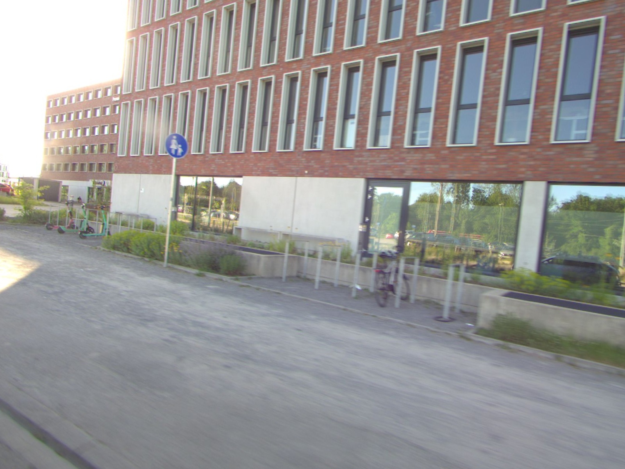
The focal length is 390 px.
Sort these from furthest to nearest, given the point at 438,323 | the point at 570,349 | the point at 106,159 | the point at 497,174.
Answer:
1. the point at 106,159
2. the point at 497,174
3. the point at 438,323
4. the point at 570,349

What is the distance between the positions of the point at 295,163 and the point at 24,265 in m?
9.15

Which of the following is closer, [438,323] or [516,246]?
[438,323]

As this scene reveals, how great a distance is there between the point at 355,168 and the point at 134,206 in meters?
13.9

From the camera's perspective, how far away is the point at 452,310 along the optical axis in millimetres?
7927

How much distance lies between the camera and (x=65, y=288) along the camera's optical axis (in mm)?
6547

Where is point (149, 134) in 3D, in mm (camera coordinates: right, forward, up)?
(-8639, 20985, 5093)

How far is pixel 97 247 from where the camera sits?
11679 millimetres

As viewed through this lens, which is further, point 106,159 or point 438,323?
point 106,159

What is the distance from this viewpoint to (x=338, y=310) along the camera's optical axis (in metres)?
6.99

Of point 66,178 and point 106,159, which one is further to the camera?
point 66,178

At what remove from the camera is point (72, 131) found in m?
72.1

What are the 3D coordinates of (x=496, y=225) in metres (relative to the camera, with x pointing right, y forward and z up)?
(5.19, 10.71, 0.23)

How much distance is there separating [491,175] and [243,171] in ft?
32.7

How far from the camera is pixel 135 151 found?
2181 cm

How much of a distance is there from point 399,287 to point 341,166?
5.93 metres

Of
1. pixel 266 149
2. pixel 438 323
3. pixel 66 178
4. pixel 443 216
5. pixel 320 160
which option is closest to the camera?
pixel 438 323

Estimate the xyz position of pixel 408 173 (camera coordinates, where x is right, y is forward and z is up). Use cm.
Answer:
(304, 1210, 184)

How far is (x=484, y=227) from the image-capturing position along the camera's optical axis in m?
10.9

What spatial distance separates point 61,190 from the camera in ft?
214

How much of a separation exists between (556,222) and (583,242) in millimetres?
771

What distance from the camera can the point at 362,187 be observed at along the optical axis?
42.8 ft

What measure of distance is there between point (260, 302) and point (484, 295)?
4.58 m
